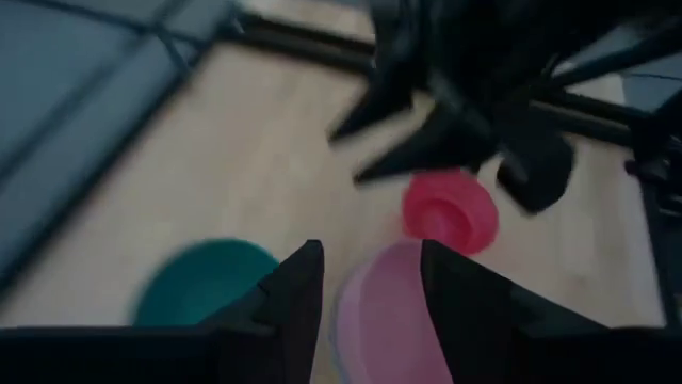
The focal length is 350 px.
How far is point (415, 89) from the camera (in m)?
0.261
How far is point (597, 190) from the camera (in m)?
0.512
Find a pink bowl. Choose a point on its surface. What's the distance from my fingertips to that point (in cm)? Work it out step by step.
Where the fingertips would meet: pixel (375, 255), depth: about 11.0 cm
Pink bowl: pixel (449, 204), depth: about 47.5 cm
Ahead = object depth - fingertip depth = 47.5 - 11.0 = 36.5 cm
Right of the fingertips: about 13.5 cm
Down from the fingertips: about -0.7 cm
Distance = sqrt(ahead^2 + right^2 + down^2) = sqrt(36.5^2 + 13.5^2 + (-0.7)^2) = 38.9 cm
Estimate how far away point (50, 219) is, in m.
0.415
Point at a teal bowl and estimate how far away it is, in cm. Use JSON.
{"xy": [216, 270], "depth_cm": 37.1}
